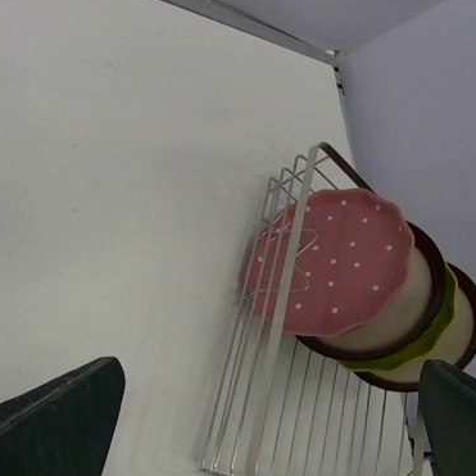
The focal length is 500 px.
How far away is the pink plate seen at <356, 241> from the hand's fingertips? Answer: 43.5 cm in a straight line.
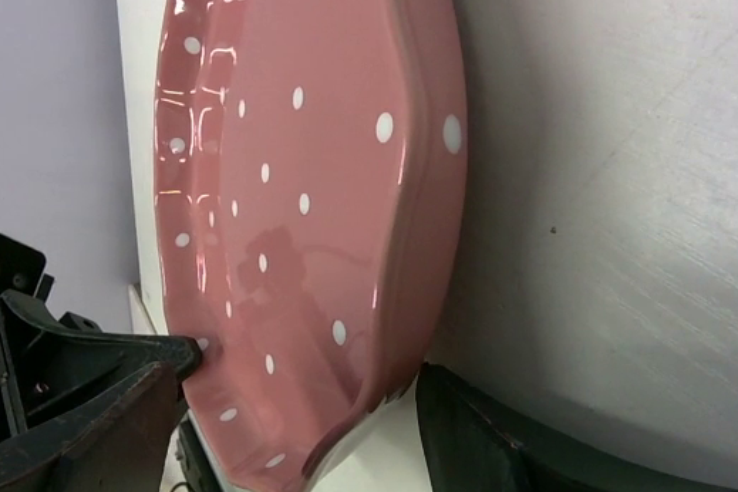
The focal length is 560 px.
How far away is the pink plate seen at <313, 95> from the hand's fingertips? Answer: 7.8 cm in a straight line.
